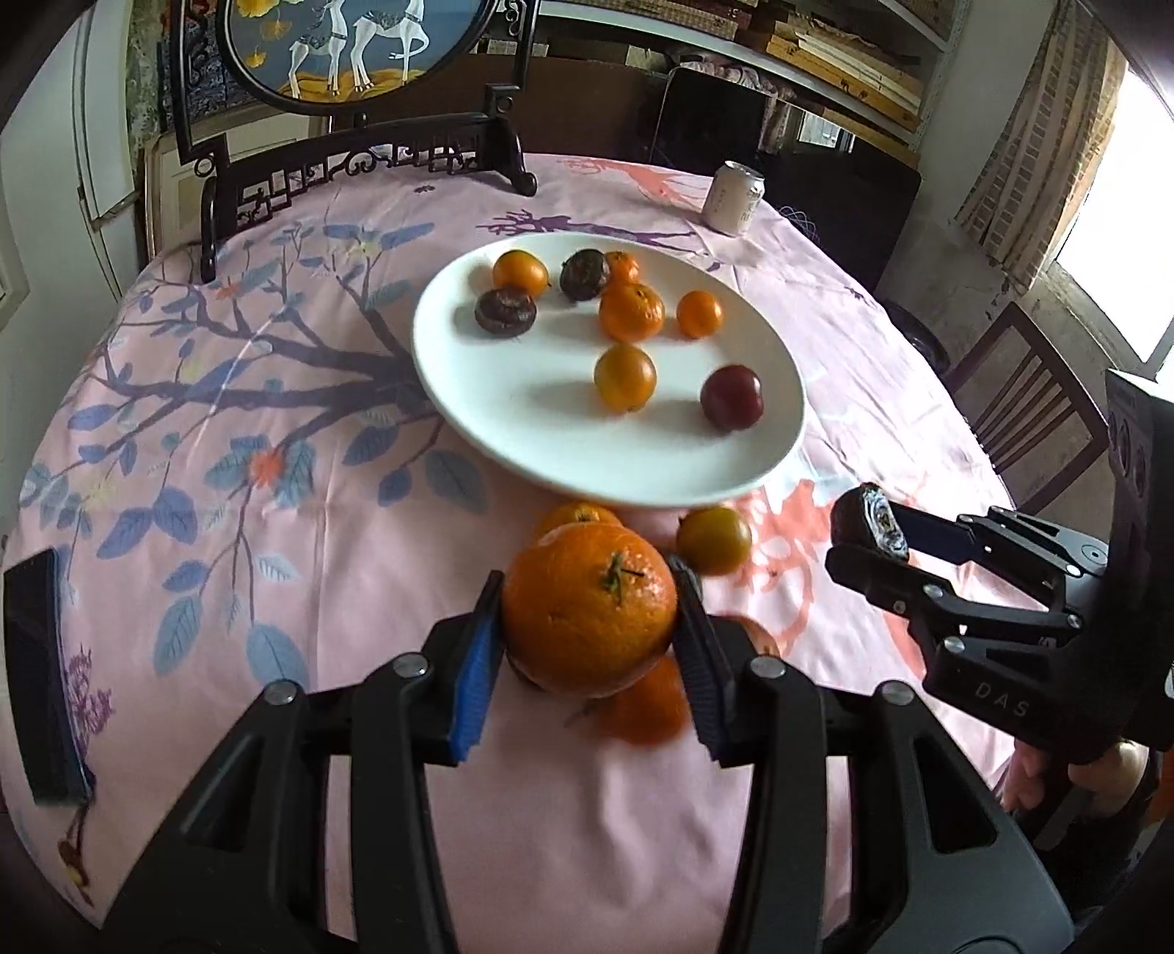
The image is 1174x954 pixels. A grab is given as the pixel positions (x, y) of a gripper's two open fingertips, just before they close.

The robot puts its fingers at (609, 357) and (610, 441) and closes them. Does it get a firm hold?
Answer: Yes

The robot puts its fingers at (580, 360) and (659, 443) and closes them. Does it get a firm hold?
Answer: Yes

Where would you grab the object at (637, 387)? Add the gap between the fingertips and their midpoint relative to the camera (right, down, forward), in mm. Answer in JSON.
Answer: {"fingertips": [[561, 392], [674, 403]], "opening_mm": 69, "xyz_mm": [19, -40, 266]}

